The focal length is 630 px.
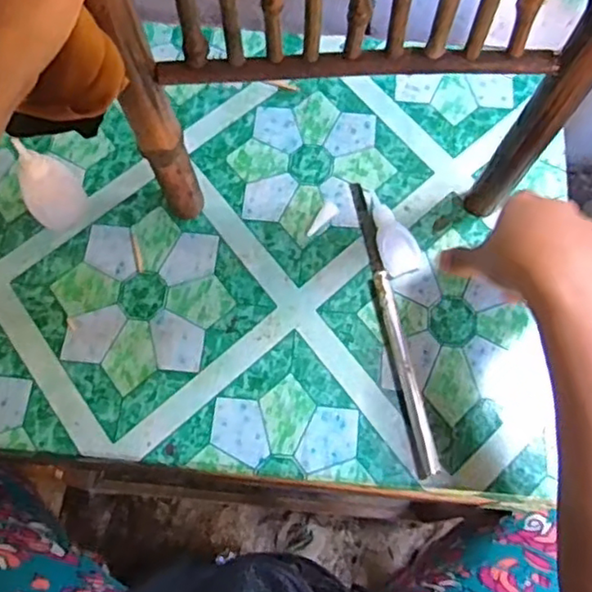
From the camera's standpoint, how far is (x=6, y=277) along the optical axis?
19.73 inches

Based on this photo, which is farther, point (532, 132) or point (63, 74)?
point (532, 132)

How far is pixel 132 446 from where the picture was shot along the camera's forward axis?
18.01 inches

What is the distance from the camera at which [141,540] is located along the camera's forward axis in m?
0.978

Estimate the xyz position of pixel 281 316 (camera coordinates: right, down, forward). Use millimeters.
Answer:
(-11, 16, 496)

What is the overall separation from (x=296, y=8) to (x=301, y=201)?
6.53 inches

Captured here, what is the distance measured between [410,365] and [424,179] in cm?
16.7

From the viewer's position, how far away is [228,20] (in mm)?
329

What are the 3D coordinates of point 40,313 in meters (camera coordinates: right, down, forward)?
(-0.200, 0.014, 0.494)

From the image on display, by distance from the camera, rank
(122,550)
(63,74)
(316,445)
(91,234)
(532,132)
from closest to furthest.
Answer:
(63,74)
(532,132)
(316,445)
(91,234)
(122,550)

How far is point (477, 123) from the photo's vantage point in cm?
55.9

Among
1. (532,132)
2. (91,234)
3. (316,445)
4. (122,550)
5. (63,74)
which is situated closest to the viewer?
(63,74)

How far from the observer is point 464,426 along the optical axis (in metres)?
0.465

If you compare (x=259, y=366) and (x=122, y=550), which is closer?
(x=259, y=366)

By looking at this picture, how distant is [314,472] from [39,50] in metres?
0.321

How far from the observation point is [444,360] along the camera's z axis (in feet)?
1.582

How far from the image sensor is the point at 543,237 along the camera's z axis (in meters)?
0.368

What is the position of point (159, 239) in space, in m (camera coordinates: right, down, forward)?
(-0.113, -0.046, 0.518)

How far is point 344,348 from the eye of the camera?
0.484 metres

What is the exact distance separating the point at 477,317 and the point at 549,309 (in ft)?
0.481

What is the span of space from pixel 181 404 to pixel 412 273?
208 millimetres

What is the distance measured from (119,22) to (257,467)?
0.988 ft

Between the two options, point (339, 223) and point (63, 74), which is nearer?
point (63, 74)
